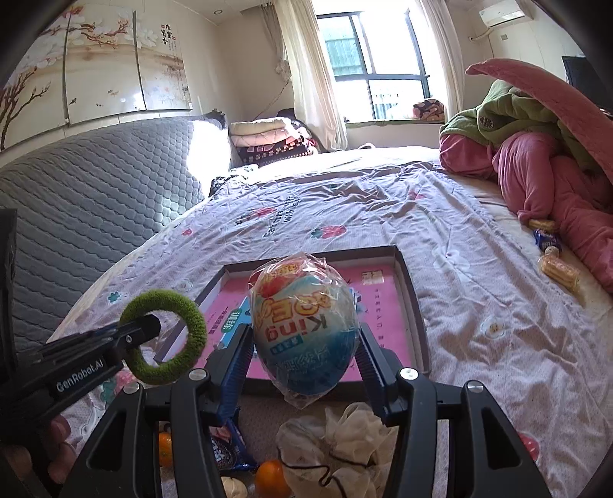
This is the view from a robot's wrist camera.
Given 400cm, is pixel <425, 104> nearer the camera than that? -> yes
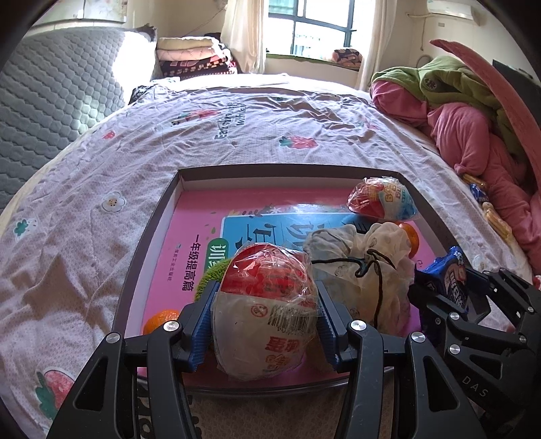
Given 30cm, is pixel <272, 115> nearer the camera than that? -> no
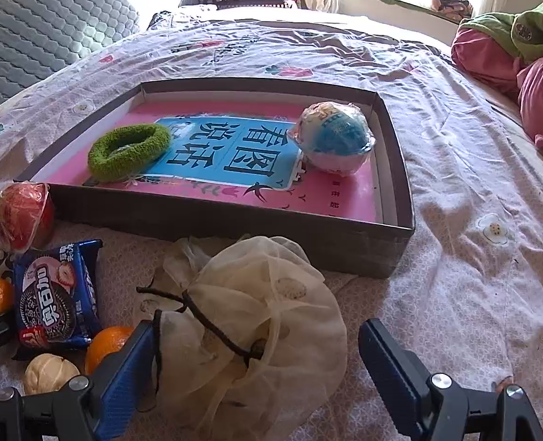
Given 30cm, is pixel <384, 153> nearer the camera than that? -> yes
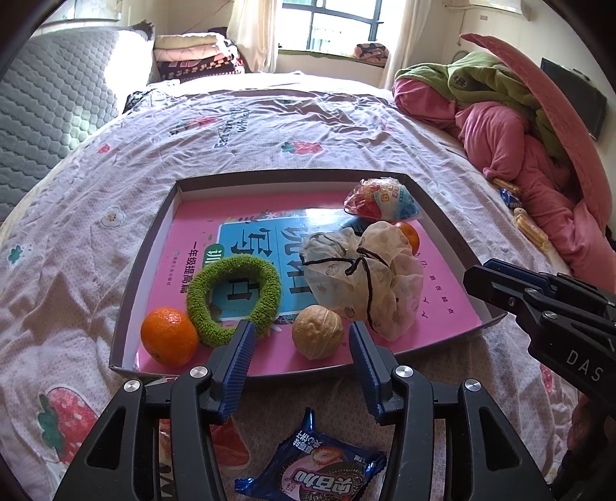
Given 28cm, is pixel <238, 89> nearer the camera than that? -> no
